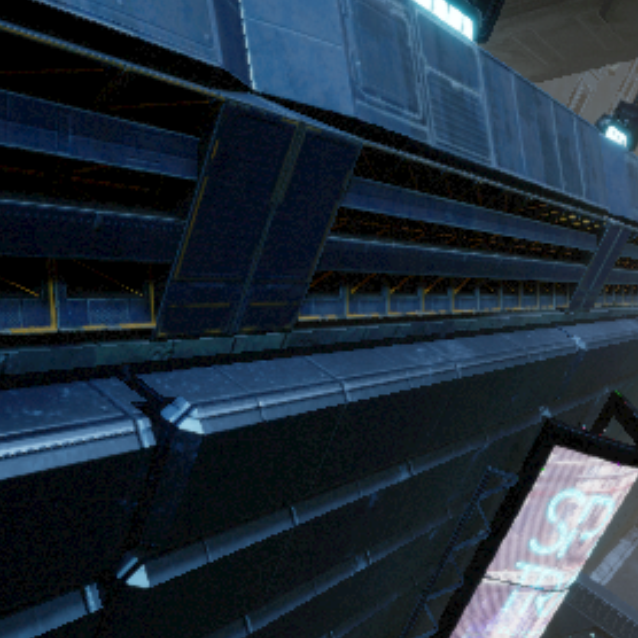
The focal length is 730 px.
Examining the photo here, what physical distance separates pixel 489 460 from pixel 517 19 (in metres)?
13.6

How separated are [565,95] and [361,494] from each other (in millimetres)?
36891

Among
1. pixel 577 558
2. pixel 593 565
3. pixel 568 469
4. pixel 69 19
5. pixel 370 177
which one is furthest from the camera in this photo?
pixel 593 565

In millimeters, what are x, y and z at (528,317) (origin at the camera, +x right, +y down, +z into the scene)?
(2229, -4, 7499)

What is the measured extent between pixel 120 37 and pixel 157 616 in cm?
283

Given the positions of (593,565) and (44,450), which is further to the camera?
(593,565)

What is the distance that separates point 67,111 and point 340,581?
14.0 ft

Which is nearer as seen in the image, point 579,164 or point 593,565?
point 579,164

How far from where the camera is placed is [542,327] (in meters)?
8.00

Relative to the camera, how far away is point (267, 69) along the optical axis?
3.94m

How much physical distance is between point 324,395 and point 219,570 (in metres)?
1.18

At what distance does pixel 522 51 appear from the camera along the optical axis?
64.6 feet

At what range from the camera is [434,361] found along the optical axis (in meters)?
5.52

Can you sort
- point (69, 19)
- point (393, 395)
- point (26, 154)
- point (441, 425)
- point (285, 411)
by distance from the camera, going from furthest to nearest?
point (441, 425) > point (393, 395) > point (285, 411) > point (26, 154) > point (69, 19)

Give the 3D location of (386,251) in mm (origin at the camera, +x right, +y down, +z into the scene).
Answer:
(471, -423, 4843)

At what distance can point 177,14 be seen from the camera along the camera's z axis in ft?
10.5

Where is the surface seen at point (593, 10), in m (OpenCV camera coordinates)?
(6.49, -7.15, 17.17)

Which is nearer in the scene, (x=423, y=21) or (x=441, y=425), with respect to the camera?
(x=423, y=21)

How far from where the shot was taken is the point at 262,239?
390 centimetres

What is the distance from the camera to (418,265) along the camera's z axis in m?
5.25

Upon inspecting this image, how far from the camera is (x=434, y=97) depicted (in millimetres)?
4929

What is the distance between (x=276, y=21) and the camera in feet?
13.1

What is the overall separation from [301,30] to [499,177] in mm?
2279
